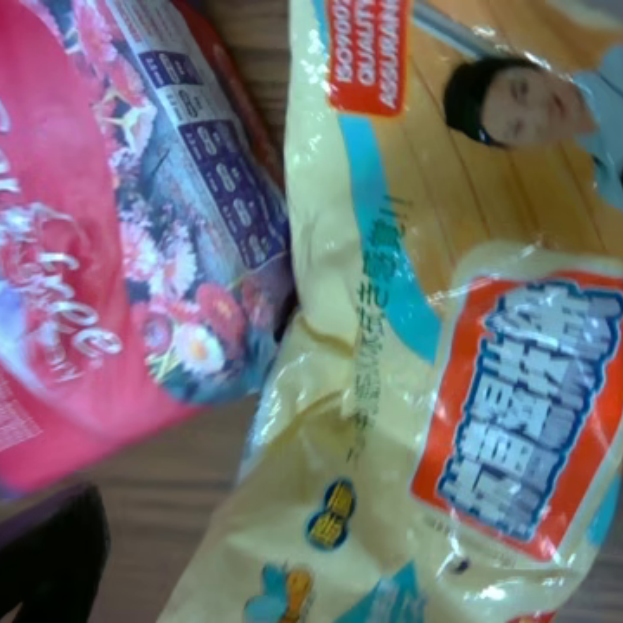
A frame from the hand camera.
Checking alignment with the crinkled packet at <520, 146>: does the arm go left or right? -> right
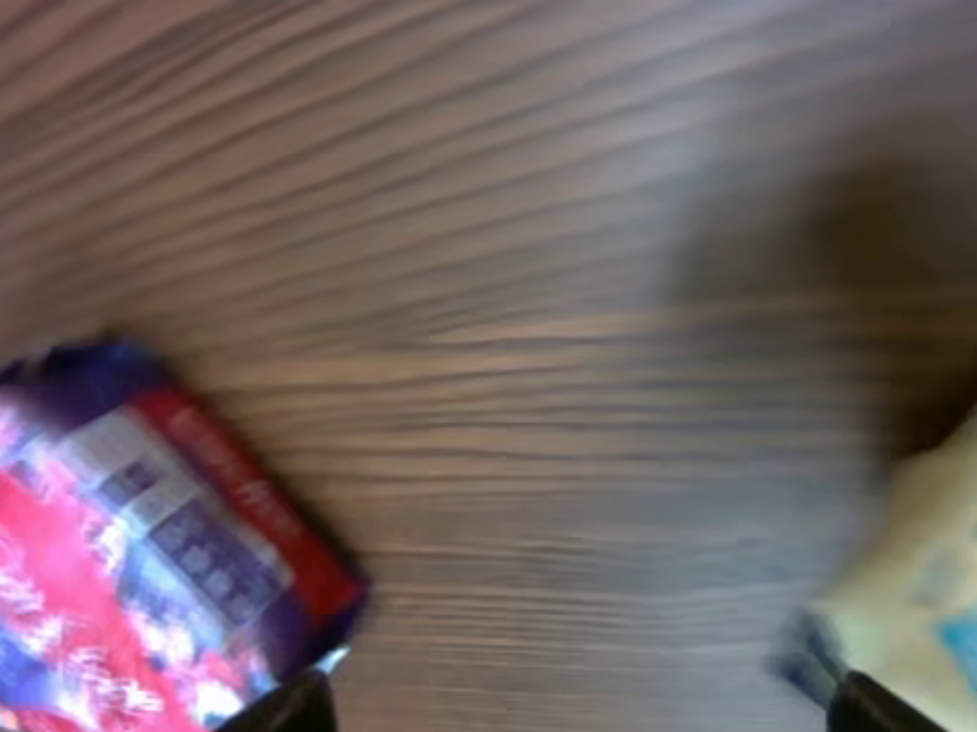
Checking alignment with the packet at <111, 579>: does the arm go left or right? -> left
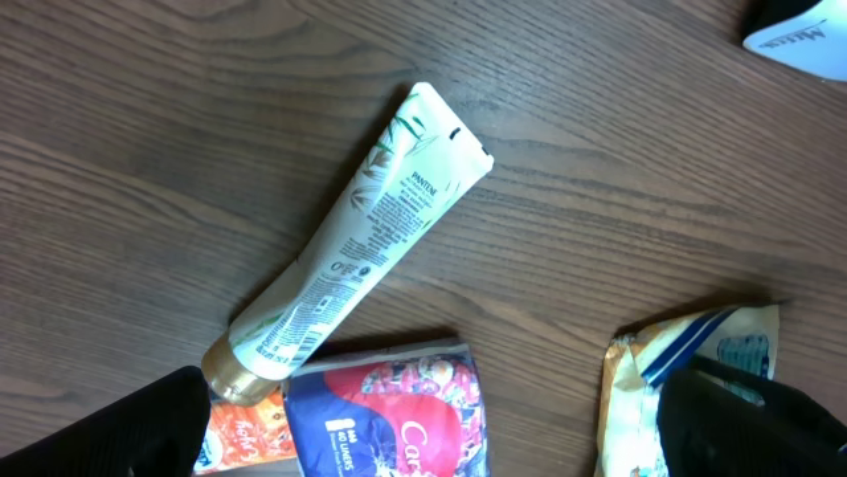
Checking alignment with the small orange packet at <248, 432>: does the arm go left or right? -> left
